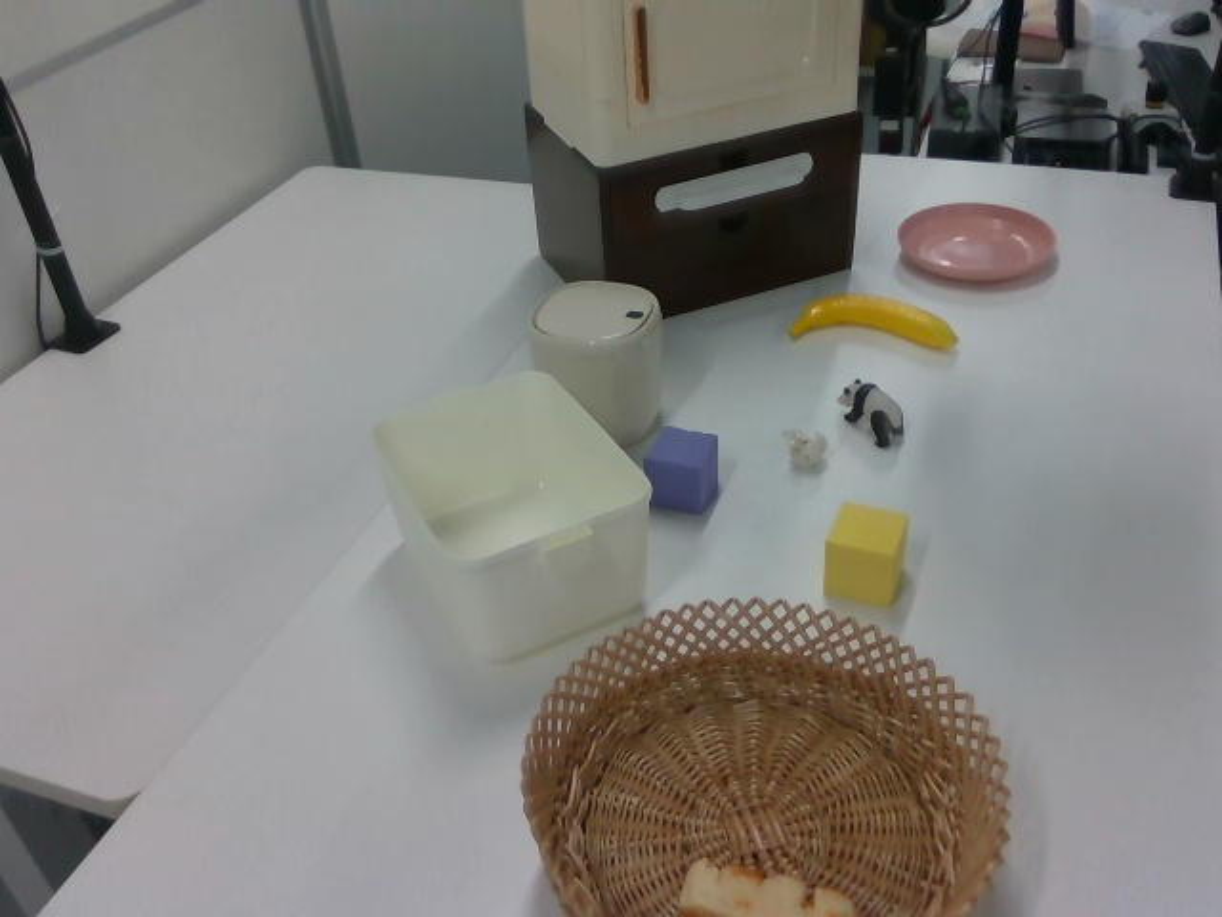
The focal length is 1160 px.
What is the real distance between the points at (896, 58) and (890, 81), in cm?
2.0
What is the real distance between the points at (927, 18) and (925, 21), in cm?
0.3
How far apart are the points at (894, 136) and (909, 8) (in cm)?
11.2
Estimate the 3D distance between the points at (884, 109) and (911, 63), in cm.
5.4
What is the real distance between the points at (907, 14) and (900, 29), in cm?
1.4
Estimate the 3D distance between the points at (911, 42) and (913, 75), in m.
0.03
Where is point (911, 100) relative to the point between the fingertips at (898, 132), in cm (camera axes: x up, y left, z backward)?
3.8, -1.8, -2.0
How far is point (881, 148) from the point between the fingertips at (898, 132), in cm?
5.0
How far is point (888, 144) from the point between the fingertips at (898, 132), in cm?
5.5
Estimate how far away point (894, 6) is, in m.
1.04
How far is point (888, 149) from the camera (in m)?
1.10
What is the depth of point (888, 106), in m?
1.06
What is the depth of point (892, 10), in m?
1.04
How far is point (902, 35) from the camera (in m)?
1.05
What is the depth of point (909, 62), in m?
1.07
